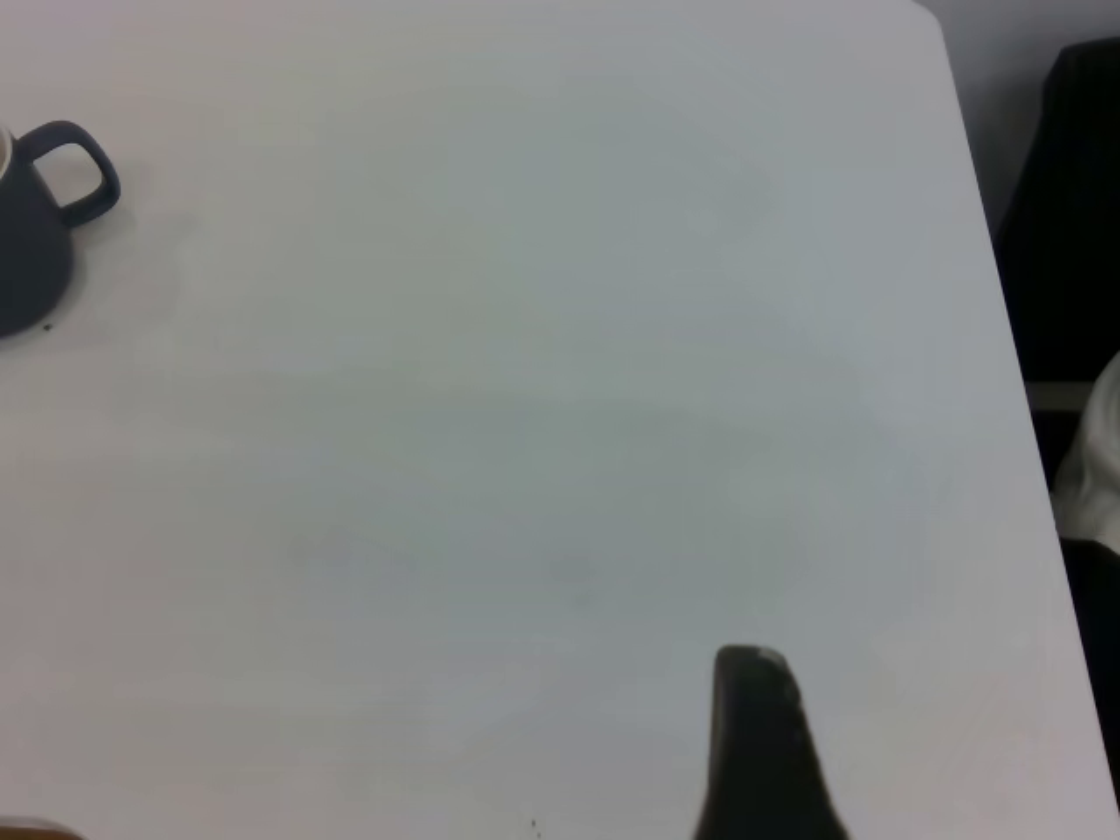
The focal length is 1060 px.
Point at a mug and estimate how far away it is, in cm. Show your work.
Pixel: (37, 245)
Edge pixels: (60, 121), (60, 298)
Size in the image = 298 - 121 = 177 px
True size ~ 8.7 cm
Depth = focal length * true size / size in the image = 1060 * 8.7 / 177 = 52.1 cm
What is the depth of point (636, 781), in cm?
44.8
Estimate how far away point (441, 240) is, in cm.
59.0
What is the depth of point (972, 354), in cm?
56.9
